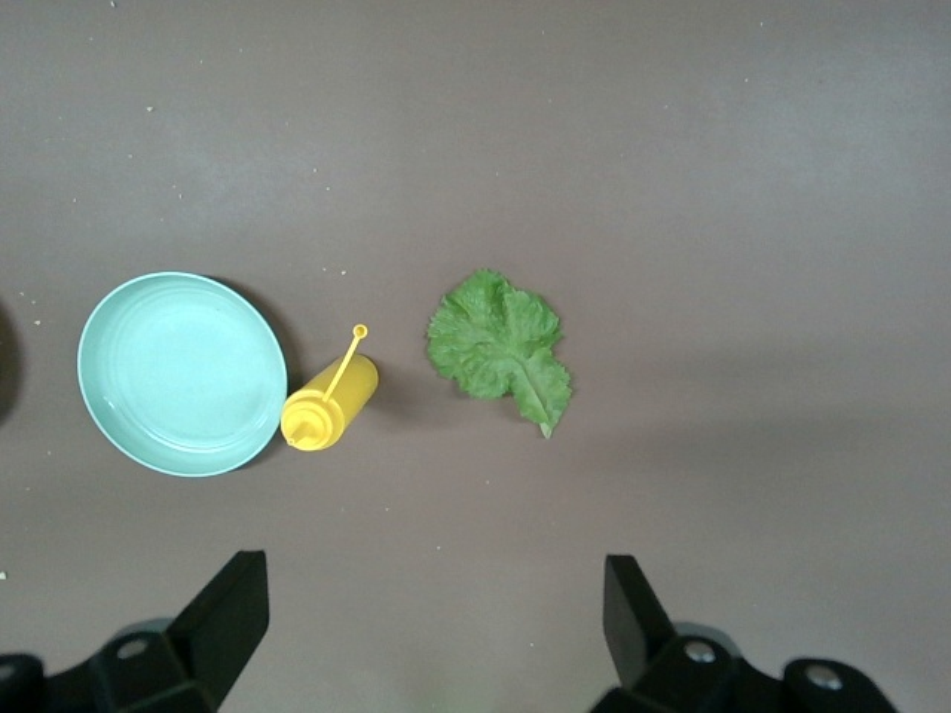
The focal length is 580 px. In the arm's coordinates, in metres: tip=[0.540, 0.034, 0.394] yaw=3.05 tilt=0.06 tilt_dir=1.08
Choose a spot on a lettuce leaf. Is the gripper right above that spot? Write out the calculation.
Lettuce leaf: pixel (494, 333)
Spot straight below the gripper: (473, 352)
Offset right in the picture ≈ 0.019 m
Offset up in the picture ≈ 0.018 m
Picture right, in the arm's axes = (cos(yaw), sin(yaw)) = (cos(3.05), sin(3.05)) = (-0.996, 0.091)
Picture up, in the arm's axes = (-sin(yaw), cos(yaw)) = (-0.091, -0.996)
Move = offset right × picture right + offset up × picture up = 0.019 × (-0.996, 0.091) + 0.018 × (-0.091, -0.996) = (-0.021, -0.016) m
New position = tip + move = (0.540, 0.034) + (-0.021, -0.016) = (0.519, 0.018) m
Distance to move = √((-0.021)² + (-0.016)²) = 0.026 m
Lined up (within 0.02 m)? 0.026 ≥ 0.02, so no
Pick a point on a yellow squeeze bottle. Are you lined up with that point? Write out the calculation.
Yellow squeeze bottle: pixel (318, 412)
Spot straight below the gripper: (473, 352)
Offset right in the picture ≈ -0.108 m
Offset up in the picture ≈ -0.019 m
Picture right, in the arm's axes = (cos(yaw), sin(yaw)) = (cos(3.05), sin(3.05)) = (-0.996, 0.091)
Picture up, in the arm's axes = (-sin(yaw), cos(yaw)) = (-0.091, -0.996)
Move = offset right × picture right + offset up × picture up = -0.108 × (-0.996, 0.091) + (-0.019) × (-0.091, -0.996) = (0.109, 0.009) m
New position = tip + move = (0.540, 0.034) + (0.109, 0.009) = (0.649, 0.043) m
Distance to move = √(0.109² + 0.009²) = 0.109 m
Lined up (within 0.02 m)? 0.109 ≥ 0.02, so no
